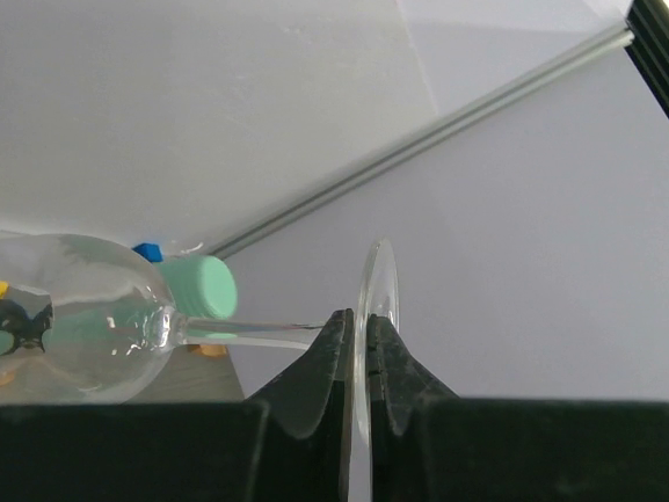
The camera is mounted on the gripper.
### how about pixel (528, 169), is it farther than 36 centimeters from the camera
yes

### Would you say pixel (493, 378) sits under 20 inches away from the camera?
no

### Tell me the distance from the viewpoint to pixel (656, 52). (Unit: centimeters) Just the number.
267.8

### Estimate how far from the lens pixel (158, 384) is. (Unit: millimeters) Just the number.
796

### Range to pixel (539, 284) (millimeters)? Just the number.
863

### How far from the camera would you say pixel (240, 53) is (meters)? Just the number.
0.556

